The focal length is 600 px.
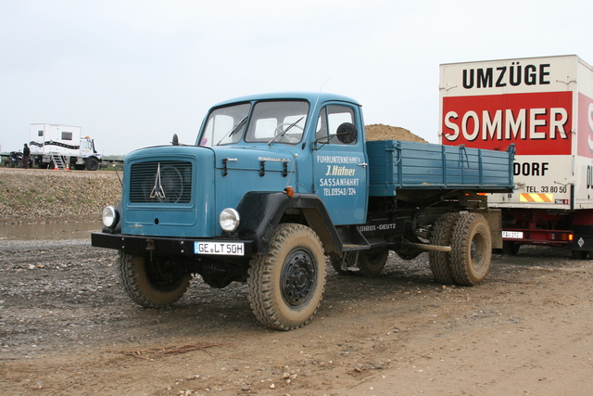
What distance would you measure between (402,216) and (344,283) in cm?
139

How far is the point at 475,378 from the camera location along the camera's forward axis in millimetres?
4582

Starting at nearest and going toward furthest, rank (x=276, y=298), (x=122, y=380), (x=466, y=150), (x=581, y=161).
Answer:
(x=122, y=380) < (x=276, y=298) < (x=466, y=150) < (x=581, y=161)

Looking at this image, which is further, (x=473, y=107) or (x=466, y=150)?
(x=473, y=107)

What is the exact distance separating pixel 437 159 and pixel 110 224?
4638 millimetres

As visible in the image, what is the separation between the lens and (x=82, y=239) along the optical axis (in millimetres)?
15828

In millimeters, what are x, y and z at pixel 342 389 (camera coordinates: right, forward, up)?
(332, 4320, -1389)

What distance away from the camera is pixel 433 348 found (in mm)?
5422

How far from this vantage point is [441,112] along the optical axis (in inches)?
467

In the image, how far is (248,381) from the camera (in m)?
4.49

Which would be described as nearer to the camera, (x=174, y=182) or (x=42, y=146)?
(x=174, y=182)

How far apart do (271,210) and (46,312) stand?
2.99 m

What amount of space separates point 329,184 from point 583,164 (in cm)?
664

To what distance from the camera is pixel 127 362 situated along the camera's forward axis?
4.98 metres

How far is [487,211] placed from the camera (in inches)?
400

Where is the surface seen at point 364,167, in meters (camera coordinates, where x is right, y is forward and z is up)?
(0.87, 7.62, 0.39)

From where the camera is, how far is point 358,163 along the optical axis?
7492 millimetres

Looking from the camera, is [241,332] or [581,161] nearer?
[241,332]

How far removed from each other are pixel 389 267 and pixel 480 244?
81.7 inches

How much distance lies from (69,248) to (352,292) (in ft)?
24.6

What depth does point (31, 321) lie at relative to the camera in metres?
6.33

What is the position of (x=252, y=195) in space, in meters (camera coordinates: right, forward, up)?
(-0.45, 6.07, 0.03)

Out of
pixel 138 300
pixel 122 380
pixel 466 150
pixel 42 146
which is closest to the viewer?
pixel 122 380
